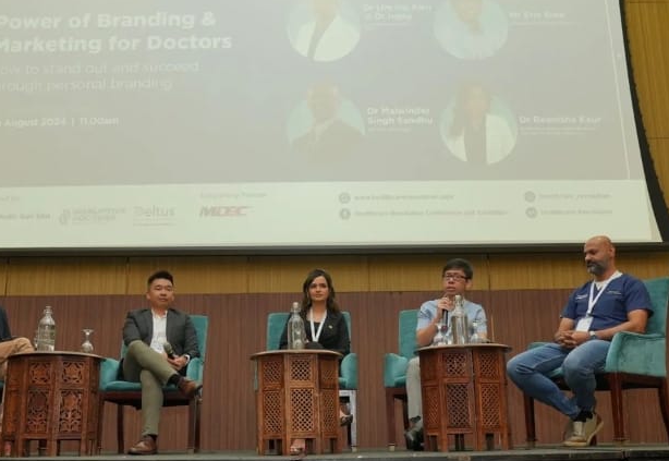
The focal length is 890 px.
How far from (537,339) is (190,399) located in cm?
242

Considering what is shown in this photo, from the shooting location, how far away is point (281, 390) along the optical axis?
3463mm

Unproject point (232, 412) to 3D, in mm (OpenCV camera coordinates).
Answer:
(-638, 1140, 5525)

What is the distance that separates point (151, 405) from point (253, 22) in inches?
112

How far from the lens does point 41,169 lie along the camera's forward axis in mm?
5559

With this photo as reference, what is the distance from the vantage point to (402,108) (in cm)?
572

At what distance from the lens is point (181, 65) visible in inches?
226

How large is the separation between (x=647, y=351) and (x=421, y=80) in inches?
98.0

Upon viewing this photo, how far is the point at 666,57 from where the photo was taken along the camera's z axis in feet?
20.2

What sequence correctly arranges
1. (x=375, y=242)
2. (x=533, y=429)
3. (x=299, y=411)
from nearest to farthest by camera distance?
1. (x=299, y=411)
2. (x=533, y=429)
3. (x=375, y=242)

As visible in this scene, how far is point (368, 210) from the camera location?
18.2 ft

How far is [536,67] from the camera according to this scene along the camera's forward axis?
5818mm

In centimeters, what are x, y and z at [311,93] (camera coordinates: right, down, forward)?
(-15, -88, 573)

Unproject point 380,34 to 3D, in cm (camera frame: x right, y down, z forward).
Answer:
(30, -127, 583)

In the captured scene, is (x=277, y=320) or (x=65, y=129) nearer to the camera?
(x=277, y=320)

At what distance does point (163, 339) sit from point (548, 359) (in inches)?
71.7

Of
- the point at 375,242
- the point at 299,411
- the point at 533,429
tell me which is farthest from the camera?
the point at 375,242

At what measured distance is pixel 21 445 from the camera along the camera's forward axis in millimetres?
3547

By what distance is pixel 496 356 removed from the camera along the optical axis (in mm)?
3577

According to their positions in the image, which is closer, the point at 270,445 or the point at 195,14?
the point at 270,445

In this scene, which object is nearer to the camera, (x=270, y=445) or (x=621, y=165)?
(x=270, y=445)

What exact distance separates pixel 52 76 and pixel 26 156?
0.55 meters

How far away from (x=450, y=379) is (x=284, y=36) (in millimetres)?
3066
